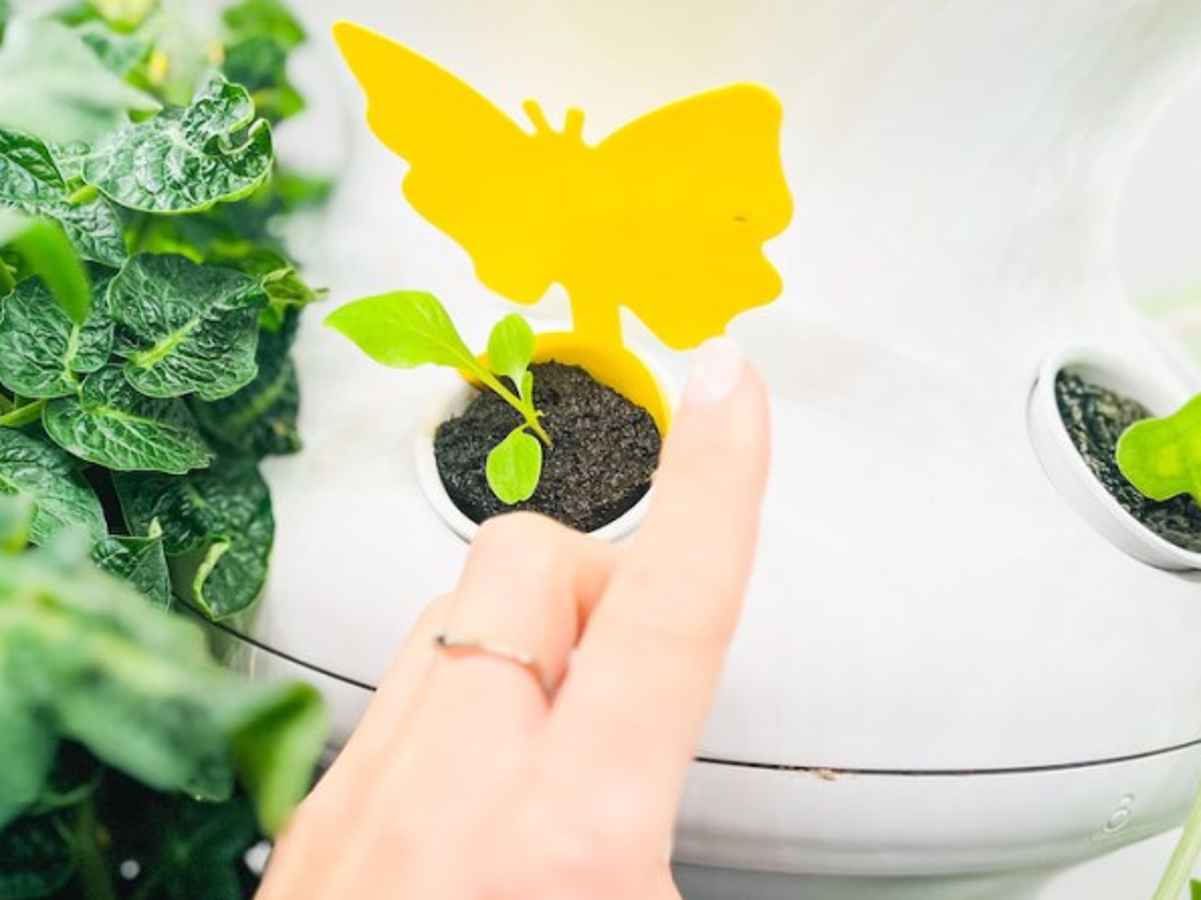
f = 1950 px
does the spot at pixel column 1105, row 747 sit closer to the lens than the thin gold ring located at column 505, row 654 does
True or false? False
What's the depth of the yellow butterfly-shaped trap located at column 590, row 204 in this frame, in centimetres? 32.3 centimetres
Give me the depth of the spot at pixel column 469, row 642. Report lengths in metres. 0.286 metres
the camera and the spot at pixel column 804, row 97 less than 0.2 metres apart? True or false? False
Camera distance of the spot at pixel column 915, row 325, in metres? 0.366 metres
